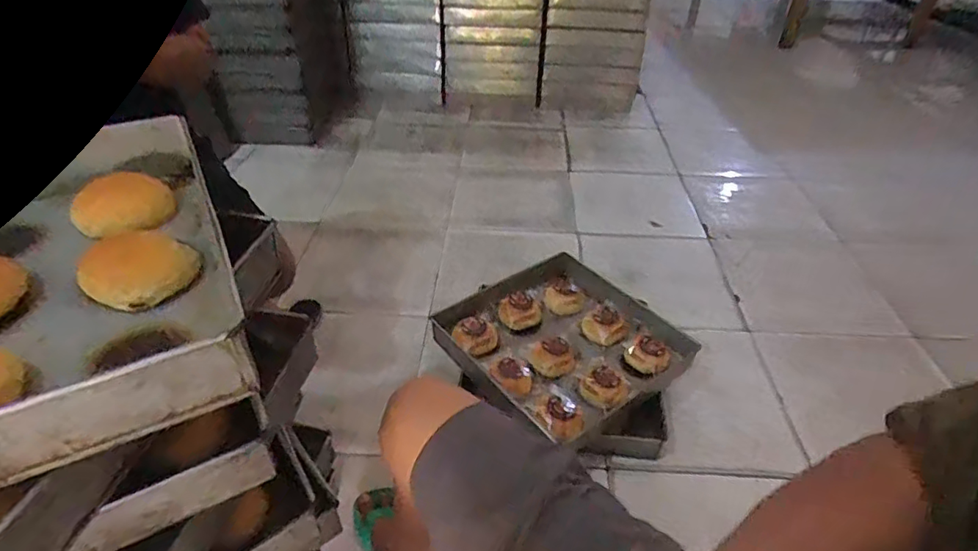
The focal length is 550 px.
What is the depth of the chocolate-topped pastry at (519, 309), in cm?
123.2
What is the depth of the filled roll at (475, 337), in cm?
116.6
